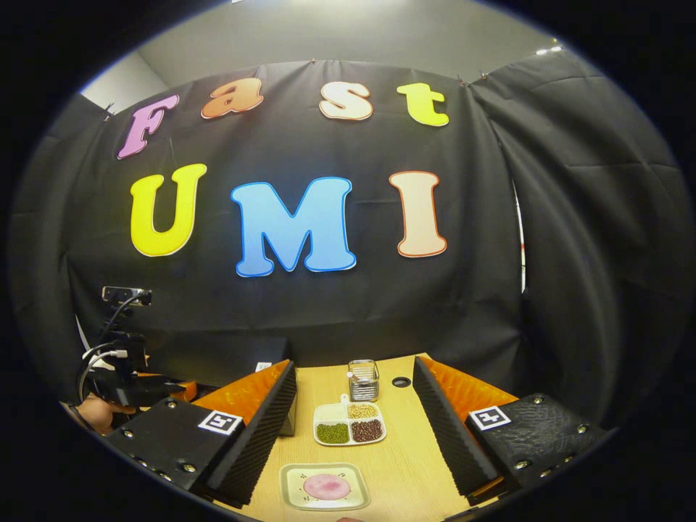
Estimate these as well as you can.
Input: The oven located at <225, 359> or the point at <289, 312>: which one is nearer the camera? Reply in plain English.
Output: The oven located at <225, 359> is closer to the camera.
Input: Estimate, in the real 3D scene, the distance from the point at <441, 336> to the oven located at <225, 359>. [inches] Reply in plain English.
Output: The distance is about 27.3 inches.
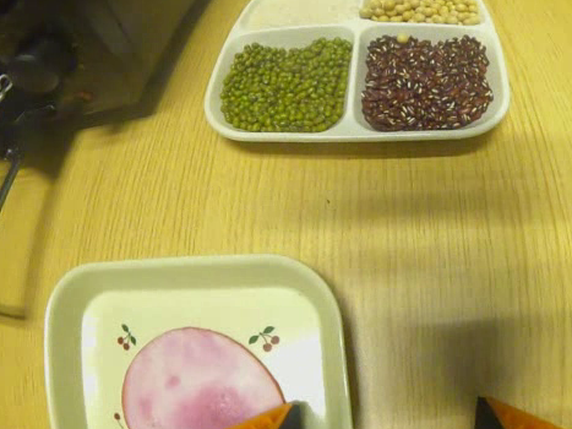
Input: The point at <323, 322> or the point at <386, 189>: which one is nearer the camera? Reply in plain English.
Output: The point at <323, 322> is closer to the camera.
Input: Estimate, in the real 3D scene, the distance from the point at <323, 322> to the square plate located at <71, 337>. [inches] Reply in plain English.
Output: The distance is about 5.5 inches.
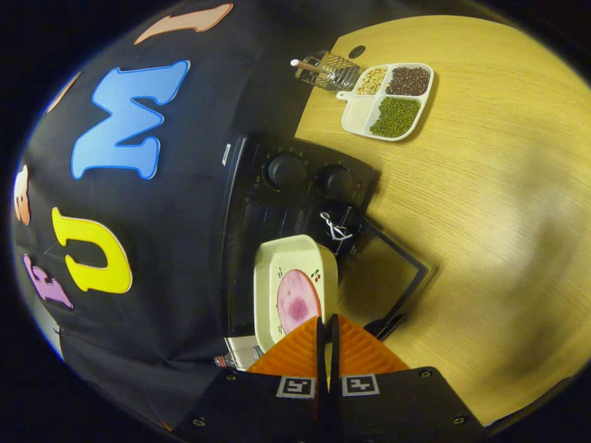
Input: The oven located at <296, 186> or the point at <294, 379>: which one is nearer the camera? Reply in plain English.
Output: The point at <294, 379> is closer to the camera.
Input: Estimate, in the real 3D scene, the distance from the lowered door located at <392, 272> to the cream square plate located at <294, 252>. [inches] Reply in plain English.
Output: The distance is about 5.5 inches.
